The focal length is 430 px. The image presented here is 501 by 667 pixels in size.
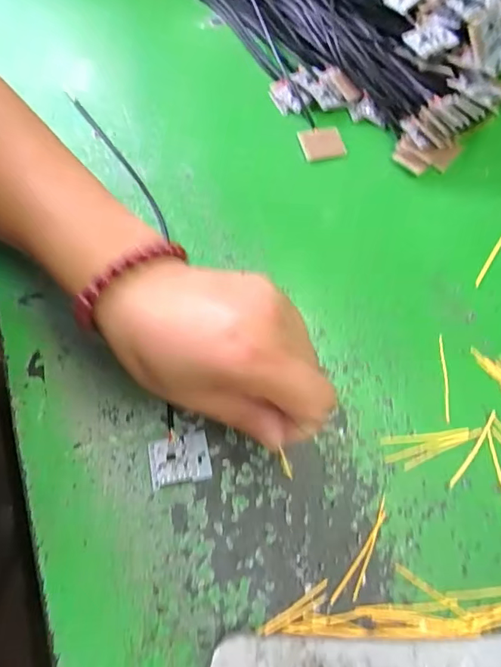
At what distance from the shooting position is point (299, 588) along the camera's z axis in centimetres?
21.9

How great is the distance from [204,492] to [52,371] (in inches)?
4.47

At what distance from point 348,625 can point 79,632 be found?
0.131m

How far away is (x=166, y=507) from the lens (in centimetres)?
23.1

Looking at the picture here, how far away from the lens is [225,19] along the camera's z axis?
1.224ft

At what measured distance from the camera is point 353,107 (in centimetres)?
33.6

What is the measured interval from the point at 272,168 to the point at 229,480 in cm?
23.1

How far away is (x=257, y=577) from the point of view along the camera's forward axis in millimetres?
221

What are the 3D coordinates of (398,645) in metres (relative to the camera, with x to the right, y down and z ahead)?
(0.070, 0.148, 0.205)

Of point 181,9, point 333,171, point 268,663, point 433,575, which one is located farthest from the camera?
point 181,9

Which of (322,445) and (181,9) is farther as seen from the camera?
(181,9)

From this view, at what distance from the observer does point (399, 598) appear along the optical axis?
219mm

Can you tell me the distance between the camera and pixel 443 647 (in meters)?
0.205

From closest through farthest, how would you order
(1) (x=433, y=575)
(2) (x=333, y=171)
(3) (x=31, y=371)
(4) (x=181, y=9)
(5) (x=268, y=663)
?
(5) (x=268, y=663), (1) (x=433, y=575), (3) (x=31, y=371), (2) (x=333, y=171), (4) (x=181, y=9)

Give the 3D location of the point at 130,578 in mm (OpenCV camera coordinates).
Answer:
(-60, 123, 217)

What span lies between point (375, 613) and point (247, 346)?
0.154 m

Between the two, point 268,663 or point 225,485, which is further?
point 225,485

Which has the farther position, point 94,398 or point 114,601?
point 94,398

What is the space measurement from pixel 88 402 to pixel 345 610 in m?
0.175

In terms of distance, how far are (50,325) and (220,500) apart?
5.77 inches

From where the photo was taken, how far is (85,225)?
0.206 metres

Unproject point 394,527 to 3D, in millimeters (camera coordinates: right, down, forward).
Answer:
(77, 104, 231)

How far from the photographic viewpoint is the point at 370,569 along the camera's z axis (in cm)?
22.3
